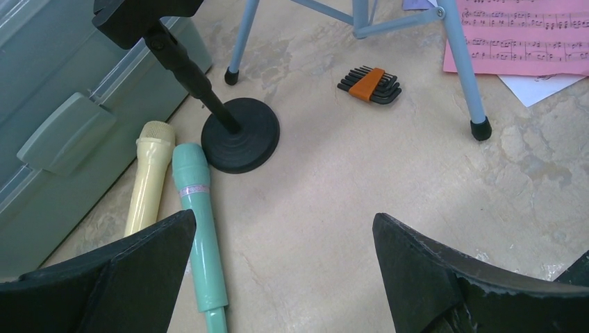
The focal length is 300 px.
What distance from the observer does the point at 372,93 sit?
378 mm

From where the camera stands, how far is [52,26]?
0.285 metres

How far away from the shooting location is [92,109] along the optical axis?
328 mm

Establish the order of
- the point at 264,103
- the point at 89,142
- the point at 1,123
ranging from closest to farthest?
1. the point at 1,123
2. the point at 89,142
3. the point at 264,103

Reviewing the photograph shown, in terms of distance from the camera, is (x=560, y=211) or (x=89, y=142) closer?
(x=560, y=211)

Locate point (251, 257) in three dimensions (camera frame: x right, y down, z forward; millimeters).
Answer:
(-55, 105, 352)

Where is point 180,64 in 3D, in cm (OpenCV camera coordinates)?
(-10.6, -9.2, 26.7)

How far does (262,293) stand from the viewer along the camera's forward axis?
0.335m

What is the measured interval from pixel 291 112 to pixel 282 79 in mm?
58

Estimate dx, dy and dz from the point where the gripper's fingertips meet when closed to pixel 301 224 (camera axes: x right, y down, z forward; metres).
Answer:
(0.011, 0.042, 0.205)

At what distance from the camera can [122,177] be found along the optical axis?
431 millimetres

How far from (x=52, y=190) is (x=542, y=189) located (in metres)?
0.548

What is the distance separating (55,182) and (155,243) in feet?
1.098

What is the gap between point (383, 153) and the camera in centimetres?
36.3

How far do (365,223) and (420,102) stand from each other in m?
0.169

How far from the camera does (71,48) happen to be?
0.999 ft

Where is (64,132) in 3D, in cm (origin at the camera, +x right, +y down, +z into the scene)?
(-25.0, -3.7, 31.6)

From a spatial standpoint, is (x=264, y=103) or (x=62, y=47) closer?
(x=62, y=47)

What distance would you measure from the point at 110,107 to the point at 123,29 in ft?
0.559

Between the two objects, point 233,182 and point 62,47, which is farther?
point 233,182

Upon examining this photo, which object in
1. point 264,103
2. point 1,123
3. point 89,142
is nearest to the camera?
point 1,123

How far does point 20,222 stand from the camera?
340 mm

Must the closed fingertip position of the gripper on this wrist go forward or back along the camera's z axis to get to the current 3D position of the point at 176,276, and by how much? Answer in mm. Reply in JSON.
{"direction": "back", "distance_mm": 24}

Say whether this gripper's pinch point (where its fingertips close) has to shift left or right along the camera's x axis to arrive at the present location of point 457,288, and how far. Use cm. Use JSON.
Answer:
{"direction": "right", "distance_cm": 4.6}

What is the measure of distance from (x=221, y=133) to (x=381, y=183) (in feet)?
0.701

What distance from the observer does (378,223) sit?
0.451ft

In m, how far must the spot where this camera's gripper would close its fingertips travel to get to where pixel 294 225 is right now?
0.211
